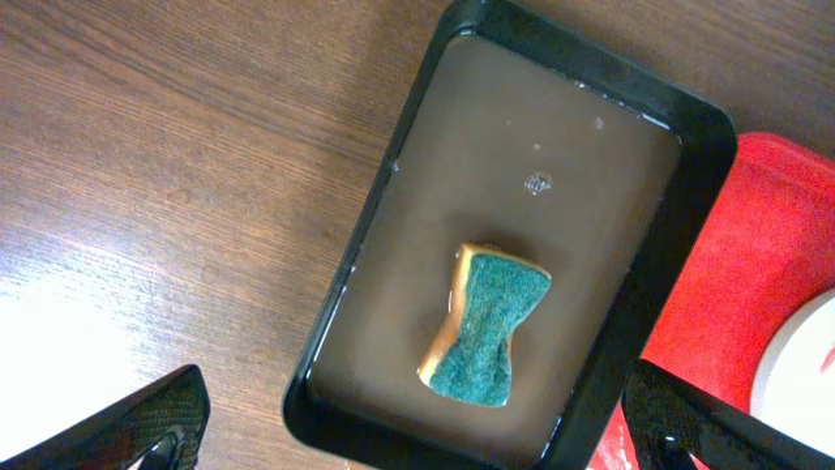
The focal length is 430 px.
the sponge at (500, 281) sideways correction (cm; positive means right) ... +4.9
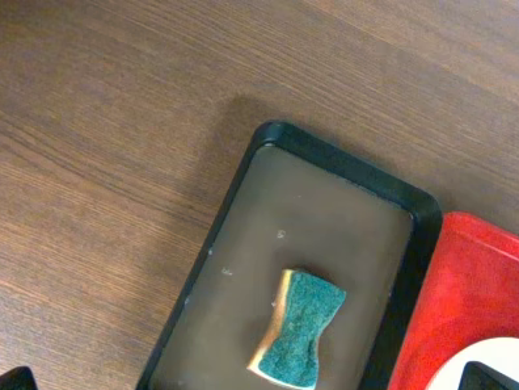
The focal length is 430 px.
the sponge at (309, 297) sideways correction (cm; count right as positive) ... +5.0
